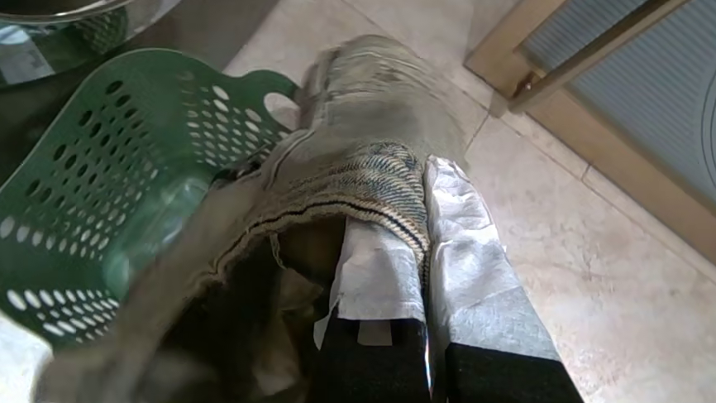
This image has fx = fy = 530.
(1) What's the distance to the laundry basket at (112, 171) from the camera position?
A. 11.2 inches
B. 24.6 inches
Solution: B.
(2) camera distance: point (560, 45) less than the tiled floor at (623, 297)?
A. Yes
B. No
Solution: A.
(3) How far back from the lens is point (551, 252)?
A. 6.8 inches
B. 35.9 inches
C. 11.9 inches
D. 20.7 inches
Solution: B.
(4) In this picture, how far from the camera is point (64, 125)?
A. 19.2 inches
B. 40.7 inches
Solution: A.
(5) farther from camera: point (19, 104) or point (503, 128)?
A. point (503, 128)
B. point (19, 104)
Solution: A.
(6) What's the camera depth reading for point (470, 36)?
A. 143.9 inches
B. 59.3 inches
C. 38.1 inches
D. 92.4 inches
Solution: C.
